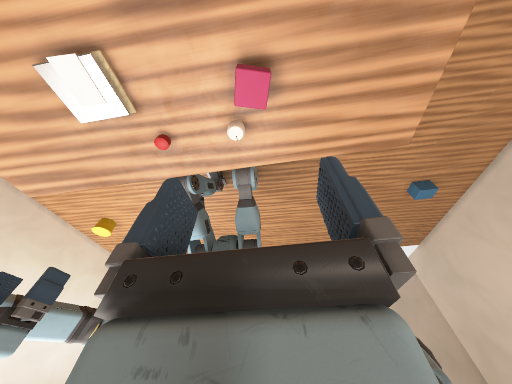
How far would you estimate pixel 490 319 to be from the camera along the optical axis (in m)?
1.66

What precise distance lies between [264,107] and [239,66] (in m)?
0.09

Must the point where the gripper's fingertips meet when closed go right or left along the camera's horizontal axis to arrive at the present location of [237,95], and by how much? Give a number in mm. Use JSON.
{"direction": "left", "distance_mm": 35}

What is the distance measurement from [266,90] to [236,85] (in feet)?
0.20

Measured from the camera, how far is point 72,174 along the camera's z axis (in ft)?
1.86

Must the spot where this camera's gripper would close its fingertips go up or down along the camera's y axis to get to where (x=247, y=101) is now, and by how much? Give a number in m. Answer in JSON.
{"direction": "up", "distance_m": 0.189}

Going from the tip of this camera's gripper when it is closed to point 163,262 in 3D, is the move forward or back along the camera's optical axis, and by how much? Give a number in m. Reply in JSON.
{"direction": "back", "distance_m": 0.063}

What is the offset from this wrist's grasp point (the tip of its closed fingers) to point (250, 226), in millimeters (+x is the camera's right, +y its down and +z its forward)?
(-26, 189, 842)

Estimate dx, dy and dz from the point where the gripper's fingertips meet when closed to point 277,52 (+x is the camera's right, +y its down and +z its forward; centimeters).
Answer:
(4.7, -28.0, 23.3)

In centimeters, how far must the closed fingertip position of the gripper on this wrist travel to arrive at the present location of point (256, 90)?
31.1

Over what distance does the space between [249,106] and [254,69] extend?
0.07 m

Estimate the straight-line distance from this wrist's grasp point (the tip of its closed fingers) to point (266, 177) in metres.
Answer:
1.46

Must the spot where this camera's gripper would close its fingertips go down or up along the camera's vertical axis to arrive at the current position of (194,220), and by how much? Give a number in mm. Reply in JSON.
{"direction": "down", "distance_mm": 24}

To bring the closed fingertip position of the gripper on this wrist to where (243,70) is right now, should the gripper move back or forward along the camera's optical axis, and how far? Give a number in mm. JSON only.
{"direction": "forward", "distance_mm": 212}

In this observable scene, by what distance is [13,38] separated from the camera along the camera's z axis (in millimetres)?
345

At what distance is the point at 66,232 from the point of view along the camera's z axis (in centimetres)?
195.5

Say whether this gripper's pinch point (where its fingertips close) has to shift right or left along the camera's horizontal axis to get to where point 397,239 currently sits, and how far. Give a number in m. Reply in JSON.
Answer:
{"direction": "right", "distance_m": 0.056}

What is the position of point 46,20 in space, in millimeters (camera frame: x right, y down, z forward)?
(-382, -313, 328)

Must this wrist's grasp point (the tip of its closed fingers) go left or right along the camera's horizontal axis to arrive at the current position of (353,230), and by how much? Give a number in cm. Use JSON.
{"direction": "right", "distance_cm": 4.6}

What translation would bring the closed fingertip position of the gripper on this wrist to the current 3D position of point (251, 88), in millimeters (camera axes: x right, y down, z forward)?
(-6, -207, 233)
